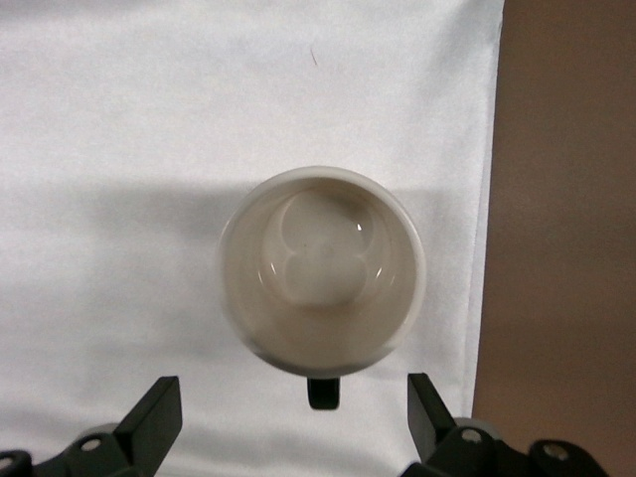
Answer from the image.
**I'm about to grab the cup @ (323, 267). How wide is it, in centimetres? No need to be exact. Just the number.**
12

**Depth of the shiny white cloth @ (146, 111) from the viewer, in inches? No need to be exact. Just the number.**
10

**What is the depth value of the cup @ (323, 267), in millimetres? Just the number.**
253

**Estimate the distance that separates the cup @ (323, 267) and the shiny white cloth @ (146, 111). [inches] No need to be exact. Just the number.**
6

